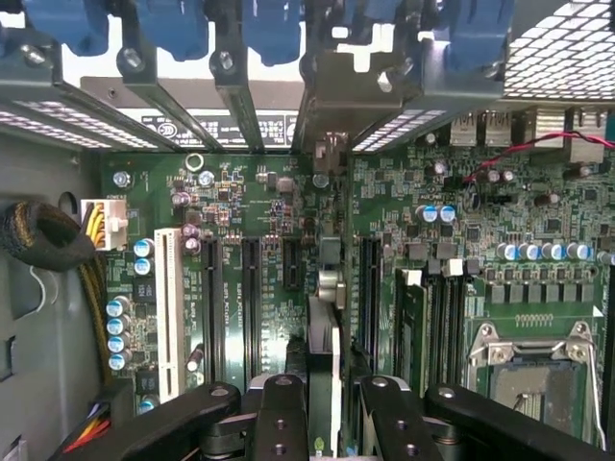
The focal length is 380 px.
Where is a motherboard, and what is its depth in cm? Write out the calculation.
Location: (477, 285)
Edge pixels: (109, 270), (606, 298)
Apparent span = √((606 - 109)² + (298 - 270)²) = 498 px
Physical span ≈ 27.3 cm
Depth = focal length × physical span / apparent span = 380 × 27.3 / 498 = 20.8 cm
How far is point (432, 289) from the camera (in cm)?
20.2
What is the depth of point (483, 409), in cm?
9.2
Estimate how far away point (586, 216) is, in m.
0.208
